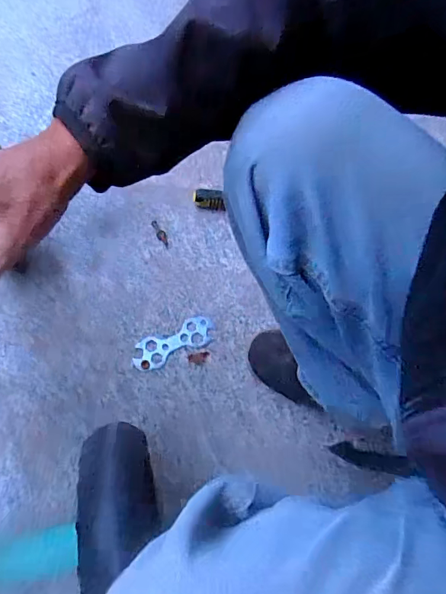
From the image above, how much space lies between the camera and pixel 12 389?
565 mm

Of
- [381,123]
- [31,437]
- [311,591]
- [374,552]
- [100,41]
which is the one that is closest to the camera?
[311,591]

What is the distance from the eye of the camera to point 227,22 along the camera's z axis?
0.839 feet

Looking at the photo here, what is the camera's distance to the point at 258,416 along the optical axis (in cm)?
59.6

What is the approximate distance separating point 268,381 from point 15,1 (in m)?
1.058

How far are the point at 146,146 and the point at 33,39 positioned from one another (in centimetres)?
84.8

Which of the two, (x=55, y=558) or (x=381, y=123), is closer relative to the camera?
(x=381, y=123)

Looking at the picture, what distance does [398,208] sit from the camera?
27.7 centimetres

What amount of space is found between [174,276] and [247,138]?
0.395 meters

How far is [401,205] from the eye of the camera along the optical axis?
10.87 inches

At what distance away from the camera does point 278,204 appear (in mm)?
275

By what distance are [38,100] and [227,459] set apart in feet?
2.452

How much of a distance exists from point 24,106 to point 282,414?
0.744 m

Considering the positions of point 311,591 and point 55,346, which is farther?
point 55,346

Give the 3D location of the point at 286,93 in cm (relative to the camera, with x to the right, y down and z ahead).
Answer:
(4.3, -14.3, 28.4)

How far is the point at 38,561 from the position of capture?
1.390ft

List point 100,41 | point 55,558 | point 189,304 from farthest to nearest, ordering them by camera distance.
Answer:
point 100,41
point 189,304
point 55,558

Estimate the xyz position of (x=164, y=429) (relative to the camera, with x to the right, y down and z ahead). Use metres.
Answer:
(-0.081, 0.165, 0.571)

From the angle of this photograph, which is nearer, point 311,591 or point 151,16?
point 311,591

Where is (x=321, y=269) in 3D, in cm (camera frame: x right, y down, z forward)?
(6.4, -2.1, 29.6)

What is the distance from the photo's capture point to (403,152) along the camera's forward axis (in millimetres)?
283

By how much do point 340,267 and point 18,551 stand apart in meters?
0.403

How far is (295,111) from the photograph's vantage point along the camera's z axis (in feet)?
0.910
